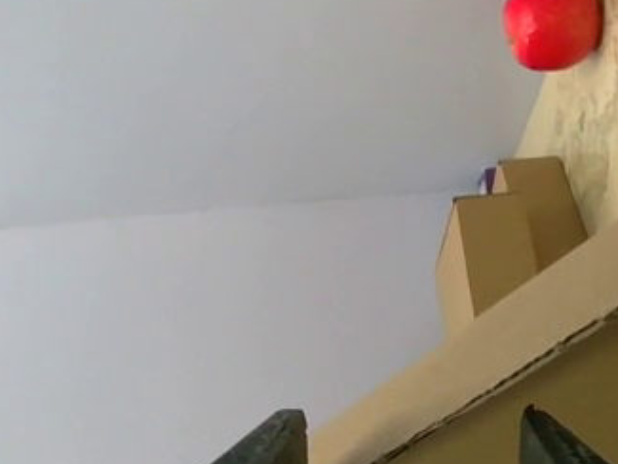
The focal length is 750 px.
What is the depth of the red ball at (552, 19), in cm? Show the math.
Real size ~ 7.3 cm
Opposite edges: (507, 29), (600, 10)
Apparent size = sqrt((600 - 507)**2 + (29 - 10)**2) = 95 px
Distance = focal length * real size / apparent size = 750 * 7.3 / 95 = 57.6 cm
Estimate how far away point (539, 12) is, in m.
0.57
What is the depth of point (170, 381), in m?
0.87
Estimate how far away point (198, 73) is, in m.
0.68
